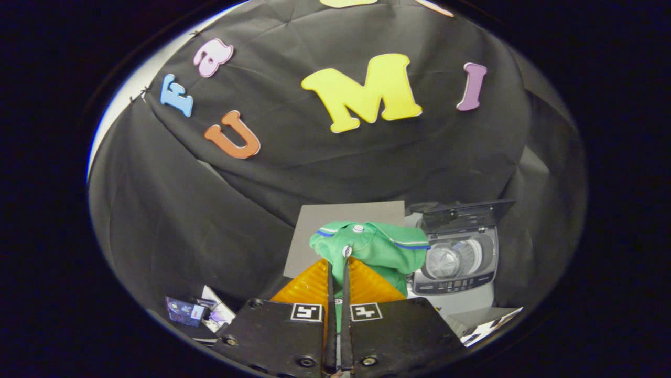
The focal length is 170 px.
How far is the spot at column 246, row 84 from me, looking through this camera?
The camera sees the spot at column 246, row 84 at a depth of 42.9 cm.
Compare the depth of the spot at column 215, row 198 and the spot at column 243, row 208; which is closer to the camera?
Of the spot at column 215, row 198 and the spot at column 243, row 208, nearest the camera position is the spot at column 215, row 198.
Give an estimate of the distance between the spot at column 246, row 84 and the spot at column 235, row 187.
A string stretched from the spot at column 246, row 84 to the spot at column 235, row 187 would measure 82.2 cm.
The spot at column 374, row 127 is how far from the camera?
The spot at column 374, row 127 lies at roughly 62.0 cm from the camera.
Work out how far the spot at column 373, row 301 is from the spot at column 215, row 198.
The Euclidean distance from the spot at column 373, row 301 to the spot at column 215, row 198 measures 115.9 cm.
